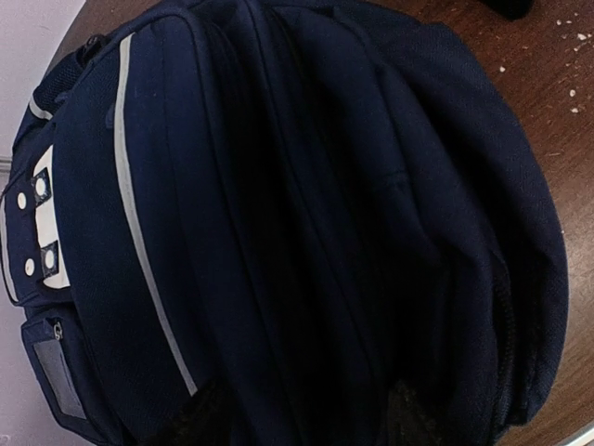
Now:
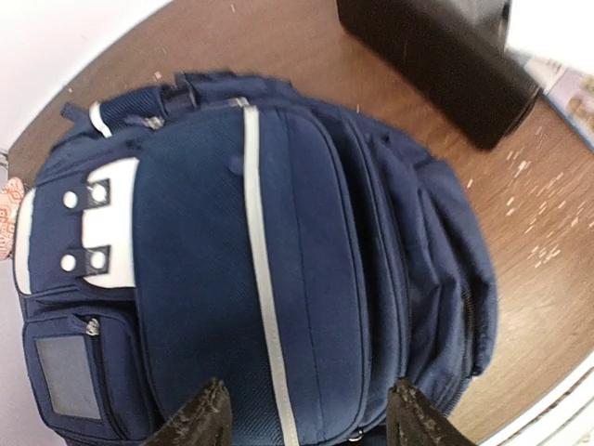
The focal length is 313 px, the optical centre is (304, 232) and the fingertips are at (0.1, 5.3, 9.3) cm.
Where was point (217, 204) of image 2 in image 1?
[103, 175]
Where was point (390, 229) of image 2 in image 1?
[313, 161]
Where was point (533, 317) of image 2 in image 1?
out of view
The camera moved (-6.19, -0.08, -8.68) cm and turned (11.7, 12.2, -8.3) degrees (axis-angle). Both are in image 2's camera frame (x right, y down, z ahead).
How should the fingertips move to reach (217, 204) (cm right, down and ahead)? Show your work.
In image 1: (103, 175)
Lens distortion: too large to triangulate
Estimated depth ≈ 19.3 cm
Right of the camera = (x - centre x) * depth / focal length = (217 - 304) * 19.3 / 313 = -5.4 cm
Down from the camera = (y - centre y) * depth / focal length = (204 - 232) * 19.3 / 313 = -1.7 cm
From the fingertips = (right, down, depth) - fingertips = (-5.4, -1.7, 19.3) - (0.1, 5.3, 9.3) = (-5.5, -7.0, 10.0) cm
Between the fingers? no
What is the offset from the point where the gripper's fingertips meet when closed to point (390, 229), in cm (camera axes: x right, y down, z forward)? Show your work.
In image 1: (313, 161)
Lens distortion: small
Without the rotation = (313, 161) rotated by (-11.7, -12.2, 8.3) degrees = (252, 223)
Parallax in x = 252 - 390 = -138 px
Pixels from centre = 252 - 304 = -52 px
Depth = (focal length * move right - pixels from centre * move ahead) / parallax = (313 * (-6.19) - (-52) * (-8.68)) / (-138) = (-1937.47 - 451.36) / (-138) = -2388.83 / (-138) = 17.3 cm
Right of the camera = (x - centre x) * depth / focal length = (390 - 304) * 17.3 / 313 = 4.8 cm
Down from the camera = (y - centre y) * depth / focal length = (229 - 232) * 17.3 / 313 = -0.2 cm
From the fingertips = (right, down, depth) - fingertips = (4.8, -0.2, 17.3) - (0.1, 5.3, 9.3) = (4.7, -5.5, 8.0) cm
Between the fingers? no
